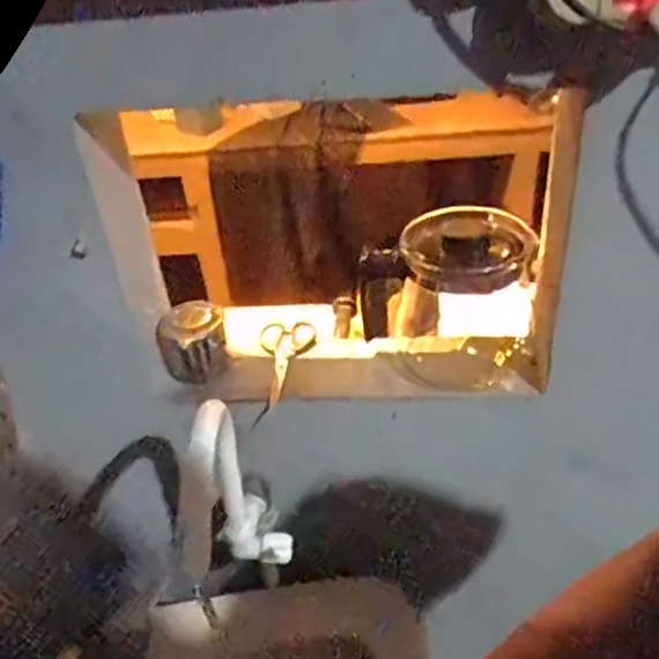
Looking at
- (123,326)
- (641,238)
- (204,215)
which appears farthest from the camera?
(204,215)

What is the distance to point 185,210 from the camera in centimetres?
204.8

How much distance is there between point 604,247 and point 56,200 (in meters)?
0.488

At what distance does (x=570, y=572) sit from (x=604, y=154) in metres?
0.499

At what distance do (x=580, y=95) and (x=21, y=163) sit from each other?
1.441ft

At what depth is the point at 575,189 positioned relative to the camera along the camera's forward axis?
23.21 inches

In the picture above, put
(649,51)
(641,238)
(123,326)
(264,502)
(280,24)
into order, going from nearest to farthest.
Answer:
1. (649,51)
2. (280,24)
3. (641,238)
4. (123,326)
5. (264,502)

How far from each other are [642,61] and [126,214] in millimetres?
461

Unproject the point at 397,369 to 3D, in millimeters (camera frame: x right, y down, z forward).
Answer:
(73, 43, 723)

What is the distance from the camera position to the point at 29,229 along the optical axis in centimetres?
58.0

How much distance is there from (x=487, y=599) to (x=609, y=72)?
2.074 feet

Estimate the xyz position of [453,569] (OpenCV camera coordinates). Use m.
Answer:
(0.154, 0.297, 0.835)

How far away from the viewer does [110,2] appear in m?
0.491

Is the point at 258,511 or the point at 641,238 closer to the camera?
the point at 641,238

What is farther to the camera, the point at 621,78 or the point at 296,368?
the point at 296,368

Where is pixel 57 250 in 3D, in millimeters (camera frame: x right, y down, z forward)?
(-241, -70, 597)

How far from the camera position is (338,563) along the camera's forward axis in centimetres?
86.2

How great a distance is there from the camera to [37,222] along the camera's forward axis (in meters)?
0.579

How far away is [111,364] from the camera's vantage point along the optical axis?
0.674m

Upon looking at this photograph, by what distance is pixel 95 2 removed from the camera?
495 millimetres

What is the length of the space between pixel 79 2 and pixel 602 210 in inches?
18.08

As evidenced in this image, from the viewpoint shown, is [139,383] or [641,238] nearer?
[641,238]

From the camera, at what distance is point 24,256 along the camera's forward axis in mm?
590
